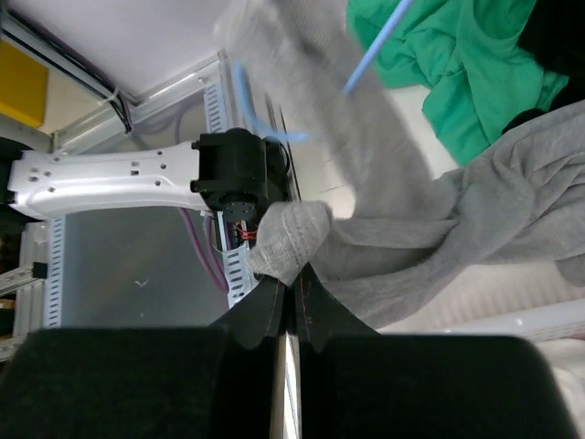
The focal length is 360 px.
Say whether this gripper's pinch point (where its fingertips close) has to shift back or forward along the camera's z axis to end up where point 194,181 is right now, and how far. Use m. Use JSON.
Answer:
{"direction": "forward", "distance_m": 0.208}

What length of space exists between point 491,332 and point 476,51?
0.873ft

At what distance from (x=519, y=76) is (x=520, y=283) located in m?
0.207

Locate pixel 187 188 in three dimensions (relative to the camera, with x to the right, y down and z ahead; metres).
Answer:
(-0.107, -0.036, 0.359)

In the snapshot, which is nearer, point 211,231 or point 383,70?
point 383,70

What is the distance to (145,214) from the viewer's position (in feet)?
1.938

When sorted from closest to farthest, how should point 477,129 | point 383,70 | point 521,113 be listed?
1. point 521,113
2. point 477,129
3. point 383,70

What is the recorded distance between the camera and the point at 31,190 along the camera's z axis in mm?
356

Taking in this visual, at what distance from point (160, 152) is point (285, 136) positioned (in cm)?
19.9

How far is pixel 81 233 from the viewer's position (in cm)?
64.2

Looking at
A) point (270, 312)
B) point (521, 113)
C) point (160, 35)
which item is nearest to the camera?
point (270, 312)

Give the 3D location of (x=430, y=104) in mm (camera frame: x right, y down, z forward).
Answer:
(161, -140, 416)

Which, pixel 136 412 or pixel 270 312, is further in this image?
pixel 270 312

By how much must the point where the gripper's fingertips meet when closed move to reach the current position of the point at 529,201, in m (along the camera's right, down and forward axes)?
(0.198, -0.036, 0.145)

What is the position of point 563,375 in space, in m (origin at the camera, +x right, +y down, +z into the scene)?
(0.191, 0.107, 0.250)

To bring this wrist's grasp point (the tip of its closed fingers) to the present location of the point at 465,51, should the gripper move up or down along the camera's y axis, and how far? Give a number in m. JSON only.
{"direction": "up", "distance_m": 0.189}

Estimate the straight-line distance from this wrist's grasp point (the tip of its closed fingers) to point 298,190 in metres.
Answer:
0.343

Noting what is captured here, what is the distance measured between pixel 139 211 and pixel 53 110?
1864 millimetres

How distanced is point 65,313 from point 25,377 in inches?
27.25

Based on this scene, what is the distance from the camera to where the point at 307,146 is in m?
0.500

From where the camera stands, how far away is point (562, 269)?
34.1 centimetres

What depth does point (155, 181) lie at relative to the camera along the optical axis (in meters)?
0.361

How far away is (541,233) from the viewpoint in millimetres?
326

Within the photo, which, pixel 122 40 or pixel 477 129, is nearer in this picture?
pixel 477 129

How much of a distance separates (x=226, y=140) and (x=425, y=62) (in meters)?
0.258

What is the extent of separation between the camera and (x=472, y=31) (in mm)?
329

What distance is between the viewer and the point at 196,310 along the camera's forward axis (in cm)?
50.0
